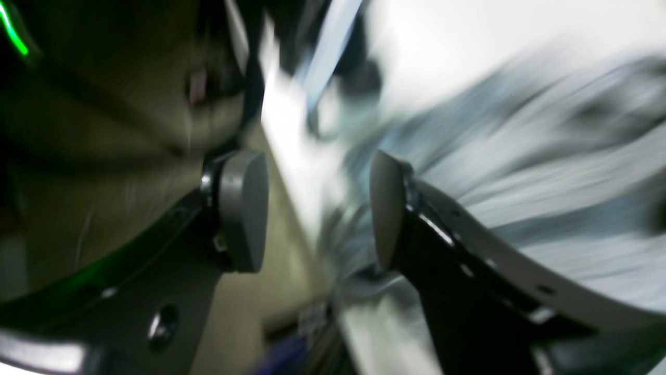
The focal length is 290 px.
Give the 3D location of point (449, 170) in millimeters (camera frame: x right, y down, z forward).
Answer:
(87, -13, 213)

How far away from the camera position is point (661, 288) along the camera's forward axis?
0.555 feet

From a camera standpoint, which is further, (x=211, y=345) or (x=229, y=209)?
(x=211, y=345)

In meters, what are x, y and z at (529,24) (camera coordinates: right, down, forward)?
(0.144, -0.120, 0.208)

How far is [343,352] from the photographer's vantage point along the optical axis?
21.2 cm

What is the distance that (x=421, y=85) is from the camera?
0.228 meters

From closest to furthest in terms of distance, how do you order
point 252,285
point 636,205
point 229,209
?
point 229,209 → point 636,205 → point 252,285

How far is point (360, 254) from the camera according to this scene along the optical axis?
0.221 meters

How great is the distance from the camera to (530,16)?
0.208 m

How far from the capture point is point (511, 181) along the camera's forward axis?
20.0 centimetres

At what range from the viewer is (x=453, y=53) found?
0.222m

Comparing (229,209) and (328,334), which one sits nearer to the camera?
(229,209)

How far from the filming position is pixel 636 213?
0.177m

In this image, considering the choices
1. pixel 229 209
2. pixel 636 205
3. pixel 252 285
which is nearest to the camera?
pixel 229 209

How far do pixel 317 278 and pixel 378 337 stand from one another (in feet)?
0.204

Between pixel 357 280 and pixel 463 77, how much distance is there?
0.176 meters

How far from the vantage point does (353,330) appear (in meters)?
0.213

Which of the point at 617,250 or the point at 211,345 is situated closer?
the point at 617,250

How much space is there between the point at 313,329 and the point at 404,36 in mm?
247

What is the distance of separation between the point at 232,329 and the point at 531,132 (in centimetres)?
27.9

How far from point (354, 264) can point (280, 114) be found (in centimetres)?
15.0

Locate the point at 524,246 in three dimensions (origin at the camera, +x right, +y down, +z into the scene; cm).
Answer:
(12.8, 3.9, 19.0)

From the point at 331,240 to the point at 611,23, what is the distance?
25.1 cm
